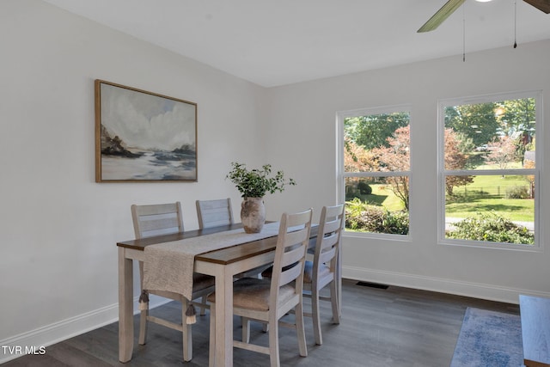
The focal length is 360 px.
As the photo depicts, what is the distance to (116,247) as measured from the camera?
3094 mm

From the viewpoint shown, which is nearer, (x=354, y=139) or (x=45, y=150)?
(x=45, y=150)

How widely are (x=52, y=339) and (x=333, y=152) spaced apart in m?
3.38

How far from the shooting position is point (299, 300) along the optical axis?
2.41 meters

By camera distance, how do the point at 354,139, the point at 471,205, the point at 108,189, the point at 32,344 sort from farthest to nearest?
1. the point at 354,139
2. the point at 471,205
3. the point at 108,189
4. the point at 32,344

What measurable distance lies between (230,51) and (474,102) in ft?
8.43

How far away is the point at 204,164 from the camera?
4.00 meters

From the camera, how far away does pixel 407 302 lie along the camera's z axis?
11.4 feet

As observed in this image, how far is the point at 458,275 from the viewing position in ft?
12.2

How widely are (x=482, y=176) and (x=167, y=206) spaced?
313 cm

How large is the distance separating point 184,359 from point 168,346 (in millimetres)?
264

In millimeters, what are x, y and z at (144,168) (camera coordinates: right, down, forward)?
(-1198, -142, 3285)

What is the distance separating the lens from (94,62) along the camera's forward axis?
293 cm

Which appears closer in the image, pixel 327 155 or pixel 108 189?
pixel 108 189

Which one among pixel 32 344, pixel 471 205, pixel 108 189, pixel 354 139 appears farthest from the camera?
pixel 354 139

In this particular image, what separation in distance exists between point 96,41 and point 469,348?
3.70 meters

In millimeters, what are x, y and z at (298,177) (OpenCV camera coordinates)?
(314, -80, 4746)

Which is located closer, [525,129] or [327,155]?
[525,129]

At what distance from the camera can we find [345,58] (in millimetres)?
3781

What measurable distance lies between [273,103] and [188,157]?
68.1 inches

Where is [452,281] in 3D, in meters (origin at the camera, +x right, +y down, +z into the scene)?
(1.86, 1.03, 3.74)

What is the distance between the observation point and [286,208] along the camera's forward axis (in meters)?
4.87

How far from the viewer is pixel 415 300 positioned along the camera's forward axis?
353cm
